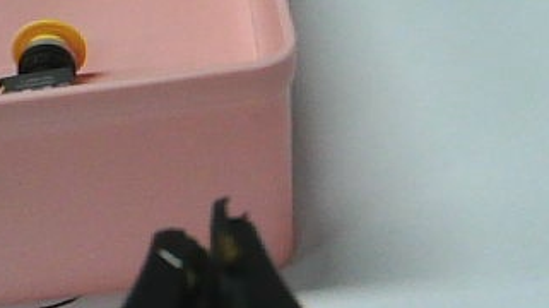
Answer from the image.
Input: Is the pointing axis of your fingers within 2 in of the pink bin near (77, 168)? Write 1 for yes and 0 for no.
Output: 0
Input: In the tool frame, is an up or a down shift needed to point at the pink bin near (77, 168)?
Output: It's down in the gripper's frame.
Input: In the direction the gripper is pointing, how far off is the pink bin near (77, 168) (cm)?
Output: Looks like 15.7 cm.
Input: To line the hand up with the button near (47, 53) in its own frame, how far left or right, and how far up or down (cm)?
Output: You'd move 7.8 cm to the left and 7.4 cm down.
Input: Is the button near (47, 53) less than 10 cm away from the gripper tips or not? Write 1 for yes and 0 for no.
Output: 0
